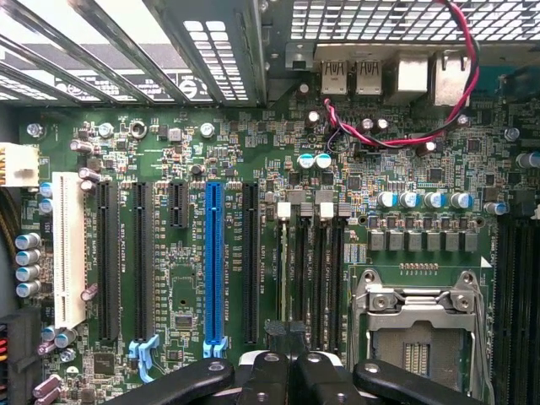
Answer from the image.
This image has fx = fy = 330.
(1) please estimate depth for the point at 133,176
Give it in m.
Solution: 0.194 m
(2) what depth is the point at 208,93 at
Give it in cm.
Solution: 16.6 cm
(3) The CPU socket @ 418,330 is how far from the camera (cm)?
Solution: 19.1 cm
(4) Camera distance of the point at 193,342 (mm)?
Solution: 197 mm
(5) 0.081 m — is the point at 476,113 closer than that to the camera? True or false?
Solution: false
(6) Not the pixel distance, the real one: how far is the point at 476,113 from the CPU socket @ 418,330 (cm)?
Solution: 12.9 cm
